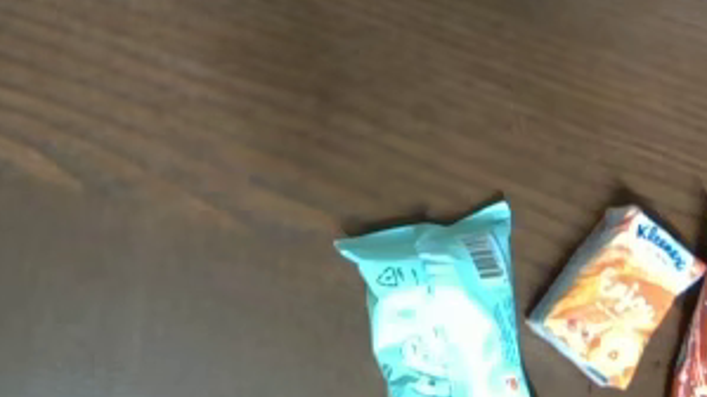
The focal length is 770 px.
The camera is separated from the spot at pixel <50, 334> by 13.3 in.
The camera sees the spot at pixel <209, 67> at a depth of 14.3 in.
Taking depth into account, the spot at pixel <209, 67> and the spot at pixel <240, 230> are 3.0 in apart.
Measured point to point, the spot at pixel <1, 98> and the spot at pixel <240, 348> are 6.1 in apart.
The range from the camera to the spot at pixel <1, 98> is 13.7 in.
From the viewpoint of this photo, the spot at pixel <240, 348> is 13.8 in away.
